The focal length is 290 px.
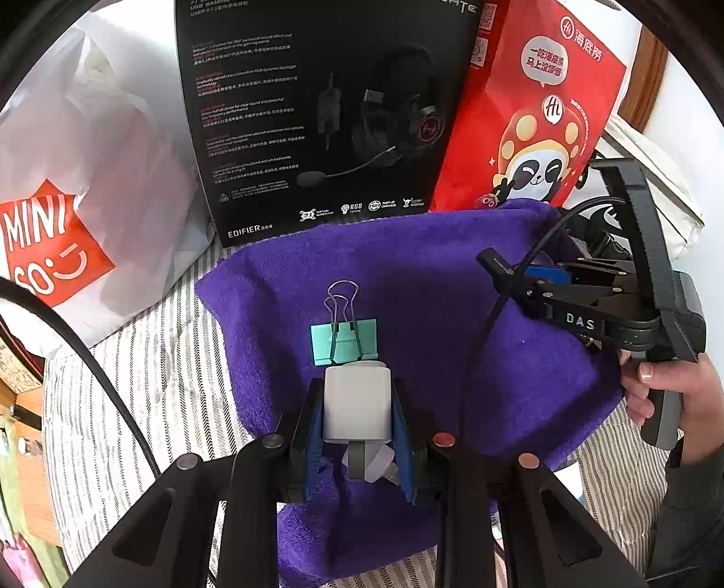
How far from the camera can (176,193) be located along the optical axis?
16.4 cm

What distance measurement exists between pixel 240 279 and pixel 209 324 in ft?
0.172

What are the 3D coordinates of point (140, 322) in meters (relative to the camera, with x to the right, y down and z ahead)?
(-0.185, 0.020, 0.183)

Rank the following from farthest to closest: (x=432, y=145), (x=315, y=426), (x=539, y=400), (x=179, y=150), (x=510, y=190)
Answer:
(x=510, y=190) > (x=432, y=145) > (x=539, y=400) > (x=179, y=150) > (x=315, y=426)

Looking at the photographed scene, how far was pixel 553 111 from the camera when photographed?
0.628 ft

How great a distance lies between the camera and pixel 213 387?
165mm

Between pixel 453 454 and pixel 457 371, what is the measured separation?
128 millimetres

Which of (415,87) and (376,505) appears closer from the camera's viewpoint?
(376,505)

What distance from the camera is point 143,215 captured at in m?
0.135

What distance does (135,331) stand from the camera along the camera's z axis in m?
0.179

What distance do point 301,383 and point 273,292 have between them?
66 millimetres

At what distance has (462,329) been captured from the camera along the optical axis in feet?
0.672

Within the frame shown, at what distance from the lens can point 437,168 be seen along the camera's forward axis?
0.245m

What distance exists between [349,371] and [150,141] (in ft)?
0.572

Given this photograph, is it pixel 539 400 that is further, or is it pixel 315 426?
pixel 539 400

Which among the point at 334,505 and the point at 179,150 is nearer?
the point at 334,505

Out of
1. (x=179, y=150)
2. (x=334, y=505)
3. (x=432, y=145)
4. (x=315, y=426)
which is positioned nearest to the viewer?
(x=315, y=426)

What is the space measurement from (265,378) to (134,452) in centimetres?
12.6

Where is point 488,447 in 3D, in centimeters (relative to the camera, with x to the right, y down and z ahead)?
(8.5, 10.0, 15.4)

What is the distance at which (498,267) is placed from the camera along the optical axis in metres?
0.236

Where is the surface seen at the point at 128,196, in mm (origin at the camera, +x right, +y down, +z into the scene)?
(-131, -59, 113)

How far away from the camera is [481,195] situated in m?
0.259

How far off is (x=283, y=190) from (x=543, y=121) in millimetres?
259
